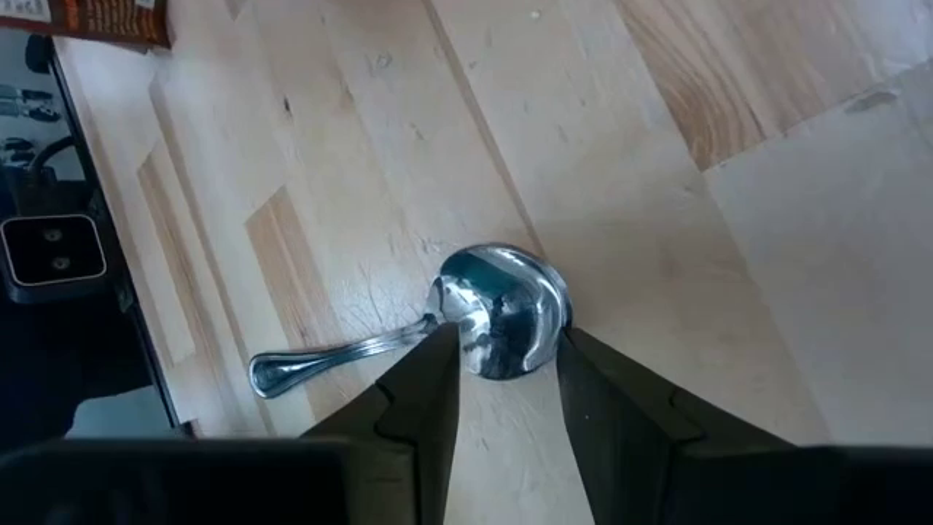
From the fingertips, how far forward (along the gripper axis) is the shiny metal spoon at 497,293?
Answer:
2.1 centimetres.
